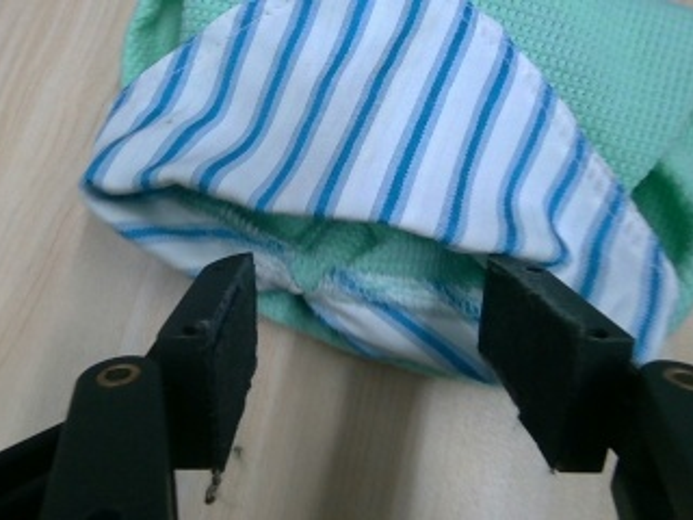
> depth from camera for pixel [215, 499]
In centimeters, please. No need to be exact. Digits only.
12
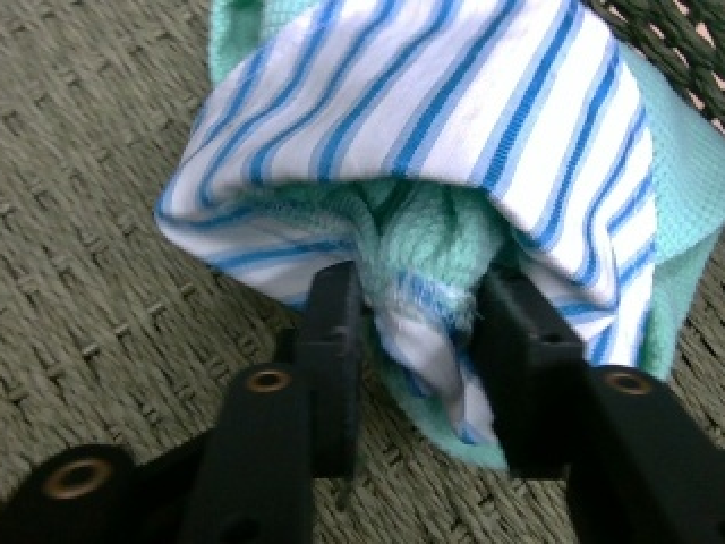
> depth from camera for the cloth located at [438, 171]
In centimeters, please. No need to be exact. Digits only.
8
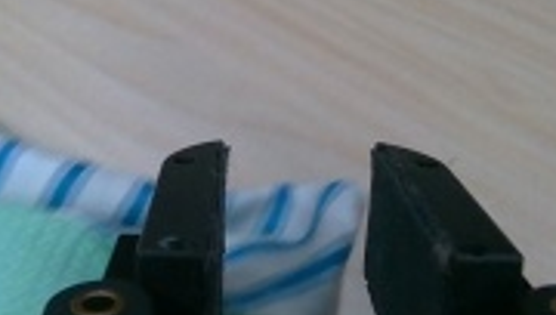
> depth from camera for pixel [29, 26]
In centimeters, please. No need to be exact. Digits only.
21
